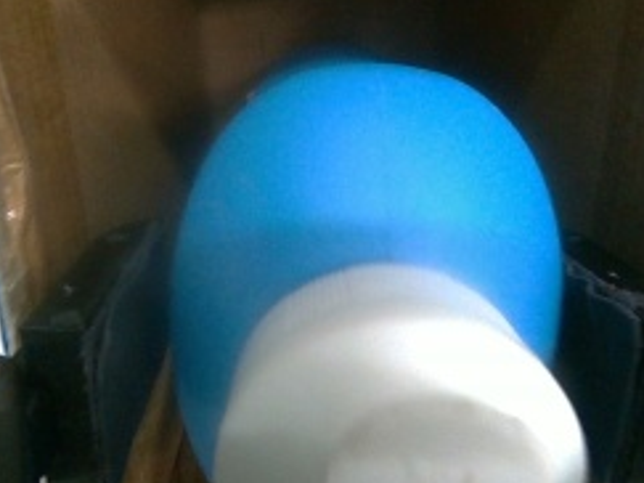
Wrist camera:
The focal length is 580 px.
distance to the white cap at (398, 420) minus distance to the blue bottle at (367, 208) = -0.021 metres
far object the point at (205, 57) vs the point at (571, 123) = the point at (205, 57)
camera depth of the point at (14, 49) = 0.076 metres
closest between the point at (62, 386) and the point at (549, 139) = the point at (62, 386)
